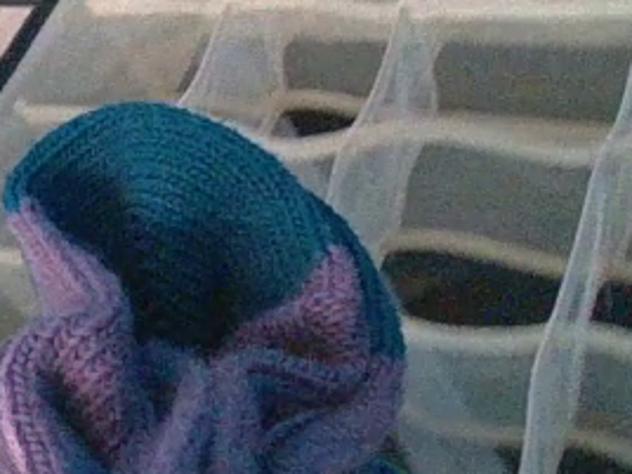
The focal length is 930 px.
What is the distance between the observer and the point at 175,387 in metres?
0.083

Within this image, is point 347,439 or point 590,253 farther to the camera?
point 590,253

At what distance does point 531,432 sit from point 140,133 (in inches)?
7.06

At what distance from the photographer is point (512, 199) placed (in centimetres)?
32.6

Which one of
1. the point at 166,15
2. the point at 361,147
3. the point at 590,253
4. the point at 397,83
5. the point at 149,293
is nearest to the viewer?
the point at 149,293

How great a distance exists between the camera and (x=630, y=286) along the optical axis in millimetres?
310

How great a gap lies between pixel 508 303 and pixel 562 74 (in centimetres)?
8.4

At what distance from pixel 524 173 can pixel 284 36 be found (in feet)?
0.394

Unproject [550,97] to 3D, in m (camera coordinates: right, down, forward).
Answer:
(0.082, -0.050, 0.343)

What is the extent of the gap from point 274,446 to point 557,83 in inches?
11.20

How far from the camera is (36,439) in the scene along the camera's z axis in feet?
0.244

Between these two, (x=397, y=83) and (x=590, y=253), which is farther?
(x=397, y=83)

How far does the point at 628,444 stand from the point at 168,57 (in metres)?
0.238

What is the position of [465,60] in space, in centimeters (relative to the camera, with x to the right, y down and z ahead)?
(5.5, -6.7, 36.0)

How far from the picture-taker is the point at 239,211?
103 millimetres

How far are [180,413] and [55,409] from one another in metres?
0.011

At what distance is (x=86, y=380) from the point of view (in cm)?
7.9

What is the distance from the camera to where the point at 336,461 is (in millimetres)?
83

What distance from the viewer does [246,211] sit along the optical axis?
0.103 meters

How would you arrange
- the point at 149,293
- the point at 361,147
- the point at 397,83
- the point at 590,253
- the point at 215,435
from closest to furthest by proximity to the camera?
the point at 215,435 → the point at 149,293 → the point at 590,253 → the point at 361,147 → the point at 397,83

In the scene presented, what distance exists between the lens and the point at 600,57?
1.106ft

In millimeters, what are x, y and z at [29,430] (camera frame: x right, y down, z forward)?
(-24, 16, 75)
